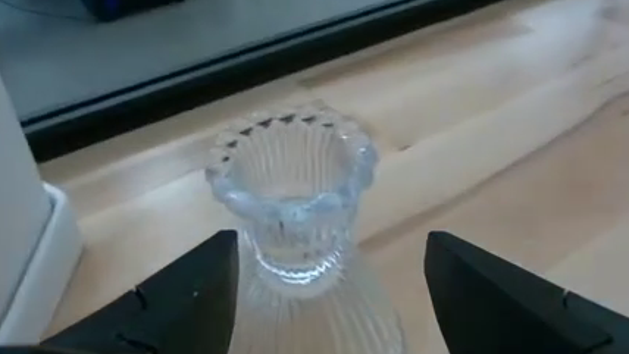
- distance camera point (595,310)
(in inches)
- 2.8 inches
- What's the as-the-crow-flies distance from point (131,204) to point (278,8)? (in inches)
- 90.5 inches
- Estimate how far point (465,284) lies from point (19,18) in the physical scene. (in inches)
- 111.9 inches
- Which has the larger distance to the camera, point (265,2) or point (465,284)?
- point (265,2)
